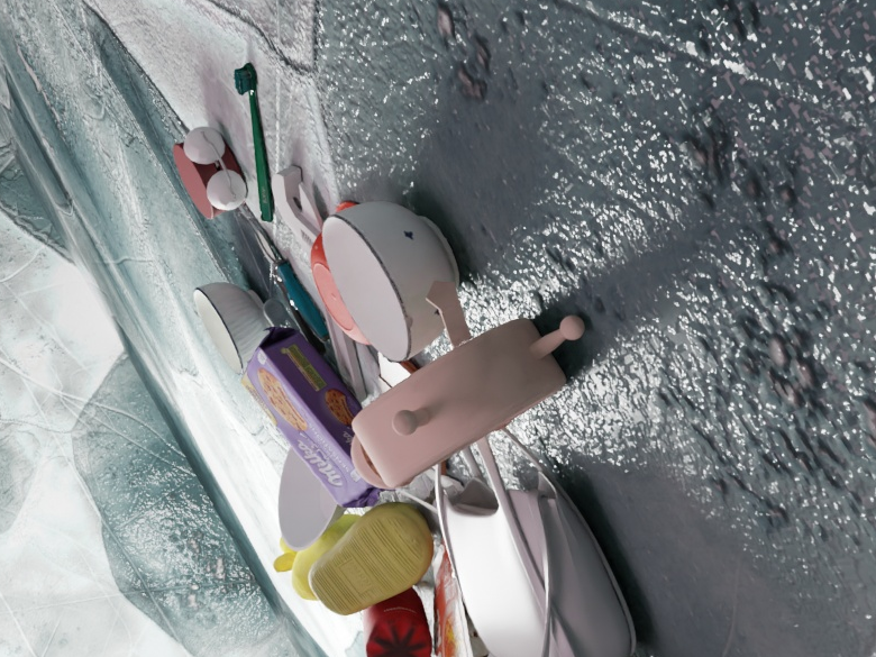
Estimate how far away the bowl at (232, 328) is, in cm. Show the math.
Edge pixels: (197, 287), (243, 375)
Physical size parallel to the image plane ≈ 12.1 cm
Size in pixels = √((243 - 197)² + (375 - 287)²) = 99 px
Focal length ≈ 1030 px
Depth = focal length · physical size / size in pixels = 1030 · 12.1 / 99 = 125.9 cm
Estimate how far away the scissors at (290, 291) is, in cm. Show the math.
Edge pixels: (251, 221), (327, 341)
Physical size parallel to the image plane ≈ 14.7 cm
Size in pixels = √((327 - 251)² + (341 - 221)²) = 142 px
Depth = focal length · physical size / size in pixels = 1030 · 14.7 / 142 = 106.6 cm
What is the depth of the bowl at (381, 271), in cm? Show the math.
Edge pixels: (357, 203), (422, 351)
Physical size parallel to the image plane ≈ 11.3 cm
Size in pixels = √((422 - 357)² + (351 - 203)²) = 162 px
Depth = focal length · physical size / size in pixels = 1030 · 11.3 / 162 = 71.8 cm
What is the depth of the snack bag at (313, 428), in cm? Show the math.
Edge pixels: (260, 341), (378, 495)
Physical size parallel to the image plane ≈ 20.1 cm
Size in pixels = √((378 - 260)² + (495 - 341)²) = 194 px
Depth = focal length · physical size / size in pixels = 1030 · 20.1 / 194 = 106.7 cm
